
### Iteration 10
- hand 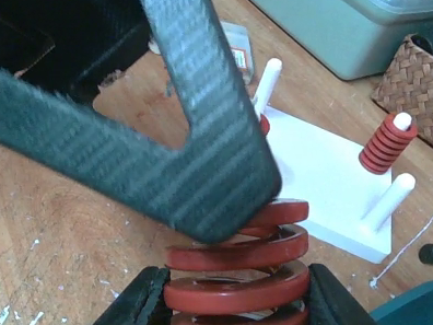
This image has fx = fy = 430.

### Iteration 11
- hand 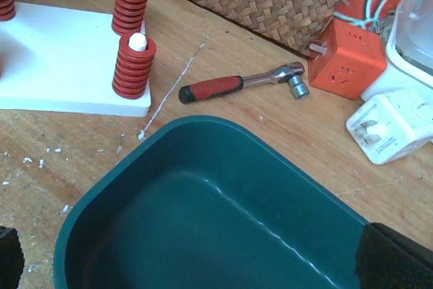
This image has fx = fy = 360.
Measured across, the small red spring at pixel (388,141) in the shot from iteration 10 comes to 3 cm.
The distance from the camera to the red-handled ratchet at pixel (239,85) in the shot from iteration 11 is 36 cm.
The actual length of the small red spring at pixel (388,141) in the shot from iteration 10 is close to 6 cm.
